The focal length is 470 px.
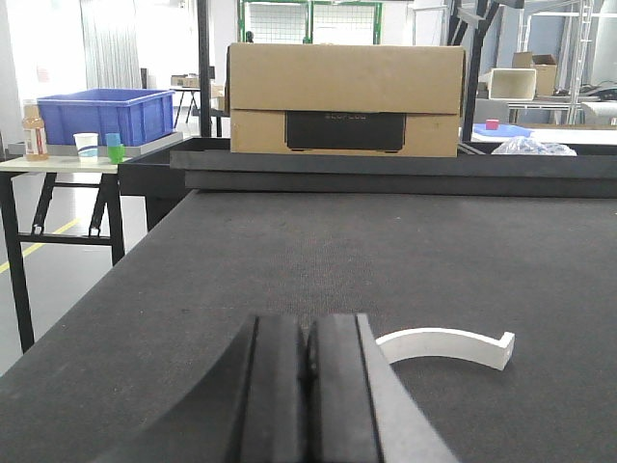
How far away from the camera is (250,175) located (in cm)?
97.9

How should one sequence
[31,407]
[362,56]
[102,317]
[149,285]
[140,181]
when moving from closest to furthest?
[31,407], [102,317], [149,285], [362,56], [140,181]

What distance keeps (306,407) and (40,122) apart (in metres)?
1.54

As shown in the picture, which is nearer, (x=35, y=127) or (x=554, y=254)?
(x=554, y=254)

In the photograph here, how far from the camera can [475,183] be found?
0.97 metres

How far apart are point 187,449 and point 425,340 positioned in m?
0.37

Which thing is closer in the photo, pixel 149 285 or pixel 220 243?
pixel 149 285

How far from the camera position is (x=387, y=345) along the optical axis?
15.94 inches

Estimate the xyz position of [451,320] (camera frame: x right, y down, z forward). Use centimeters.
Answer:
(15.3, 10.9, 48.2)

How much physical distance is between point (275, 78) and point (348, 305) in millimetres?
579

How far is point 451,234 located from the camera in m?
0.73

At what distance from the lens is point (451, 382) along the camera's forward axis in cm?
38.8

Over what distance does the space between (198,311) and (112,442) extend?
0.592 ft

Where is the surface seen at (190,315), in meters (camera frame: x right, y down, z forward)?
(-0.108, 0.106, 0.485)

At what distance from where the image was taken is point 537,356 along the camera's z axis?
0.42 metres

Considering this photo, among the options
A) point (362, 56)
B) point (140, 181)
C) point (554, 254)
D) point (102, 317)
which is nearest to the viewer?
point (102, 317)

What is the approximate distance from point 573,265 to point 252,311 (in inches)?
16.60

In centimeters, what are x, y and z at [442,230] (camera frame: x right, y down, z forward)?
(22.8, 3.0, 75.6)

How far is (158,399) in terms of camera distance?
36.2 cm

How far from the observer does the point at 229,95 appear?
1.05 meters

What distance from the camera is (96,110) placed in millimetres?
1436

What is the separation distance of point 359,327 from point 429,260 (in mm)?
552

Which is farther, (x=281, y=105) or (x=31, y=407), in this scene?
(x=281, y=105)
